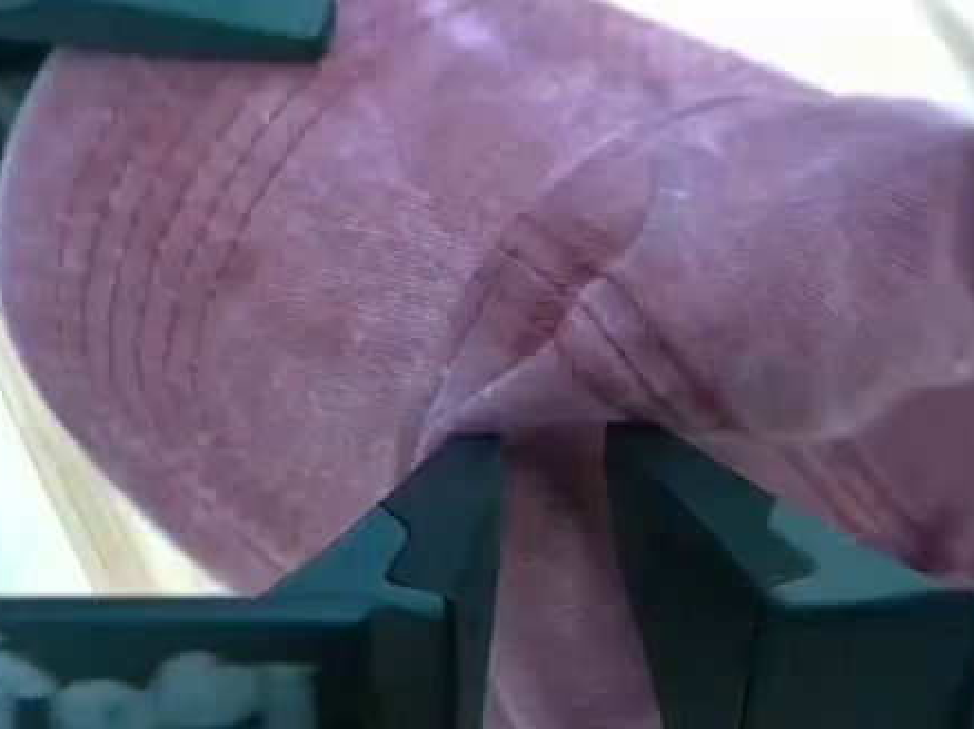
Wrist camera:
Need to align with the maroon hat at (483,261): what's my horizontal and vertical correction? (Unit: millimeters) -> left: 12 / up: 29
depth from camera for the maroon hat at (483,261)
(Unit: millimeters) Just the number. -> 103
